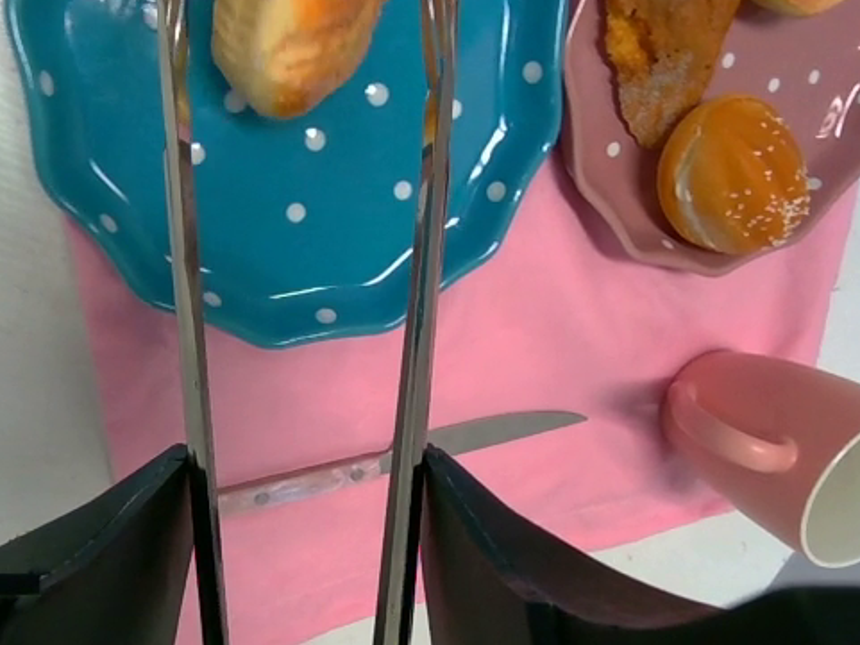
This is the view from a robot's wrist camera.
Operator: If the image is read out row by row starting from the top, is the orange pastry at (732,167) reached before the mug?
Robot: yes
Operator: With pixel columns counted from the left edge, is the mug's column minus the centre column negative or positive?
Robot: positive
